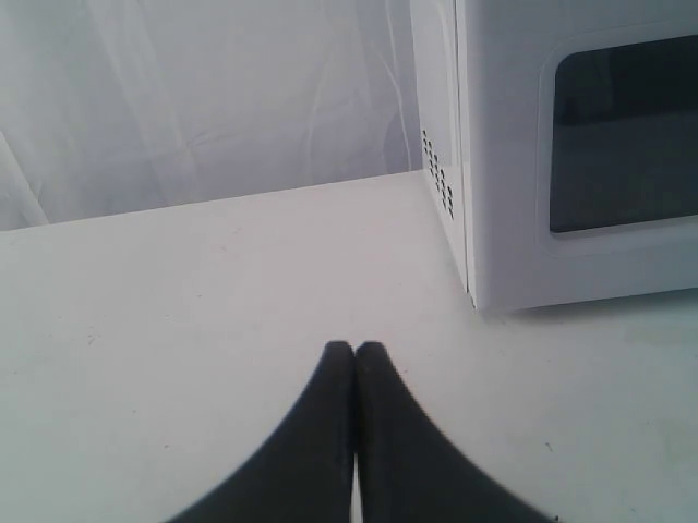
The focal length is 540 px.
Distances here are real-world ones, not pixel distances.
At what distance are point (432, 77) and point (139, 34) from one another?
354mm

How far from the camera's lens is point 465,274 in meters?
0.382

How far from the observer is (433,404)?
0.348 metres

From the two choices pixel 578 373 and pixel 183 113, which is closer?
pixel 578 373

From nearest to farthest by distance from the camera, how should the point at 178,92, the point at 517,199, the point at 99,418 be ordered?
the point at 517,199, the point at 99,418, the point at 178,92

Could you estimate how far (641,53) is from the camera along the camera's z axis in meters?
0.256

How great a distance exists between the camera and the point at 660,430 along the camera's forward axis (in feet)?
1.044

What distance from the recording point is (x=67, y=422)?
1.286 feet

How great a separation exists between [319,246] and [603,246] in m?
0.252

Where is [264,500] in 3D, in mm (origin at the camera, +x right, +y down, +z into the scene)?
(-10, 31, 63)

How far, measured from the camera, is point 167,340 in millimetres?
436

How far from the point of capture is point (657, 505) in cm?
29.4

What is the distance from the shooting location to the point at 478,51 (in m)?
0.254

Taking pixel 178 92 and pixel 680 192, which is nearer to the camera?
pixel 680 192

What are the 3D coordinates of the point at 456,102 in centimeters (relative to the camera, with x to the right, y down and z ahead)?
(6.0, -7.3, 29.4)

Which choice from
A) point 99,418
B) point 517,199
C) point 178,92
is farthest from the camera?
point 178,92

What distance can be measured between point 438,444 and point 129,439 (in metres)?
0.351

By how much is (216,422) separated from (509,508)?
337 mm

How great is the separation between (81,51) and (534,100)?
1.674ft

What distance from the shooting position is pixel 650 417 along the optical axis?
324 mm

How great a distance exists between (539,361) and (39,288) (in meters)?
0.461

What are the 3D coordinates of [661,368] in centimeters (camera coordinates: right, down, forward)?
(19.9, 8.3, 34.3)

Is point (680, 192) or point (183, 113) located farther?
point (183, 113)
